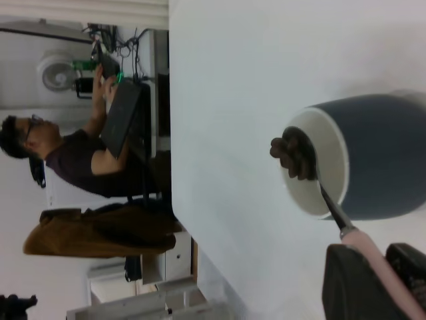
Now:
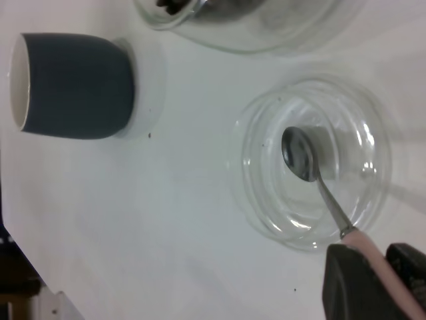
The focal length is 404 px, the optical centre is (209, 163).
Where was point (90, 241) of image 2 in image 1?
hidden
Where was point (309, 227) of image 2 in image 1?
out of view
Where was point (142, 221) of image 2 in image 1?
out of view
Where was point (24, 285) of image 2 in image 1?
[162, 241]
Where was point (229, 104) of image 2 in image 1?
out of view
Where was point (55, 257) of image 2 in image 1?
[258, 281]
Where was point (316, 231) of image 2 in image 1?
out of view
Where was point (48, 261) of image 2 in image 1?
[246, 279]
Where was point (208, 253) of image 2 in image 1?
out of view
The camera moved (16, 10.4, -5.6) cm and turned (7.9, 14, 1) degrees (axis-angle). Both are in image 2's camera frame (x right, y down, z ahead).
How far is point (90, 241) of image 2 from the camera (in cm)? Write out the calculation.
In image 1: hidden, so can't triangulate
Depth by eye ≈ 47.5 cm
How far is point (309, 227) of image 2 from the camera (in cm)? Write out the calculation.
In image 1: out of view, so can't triangulate
Depth by eye ≈ 21.1 cm
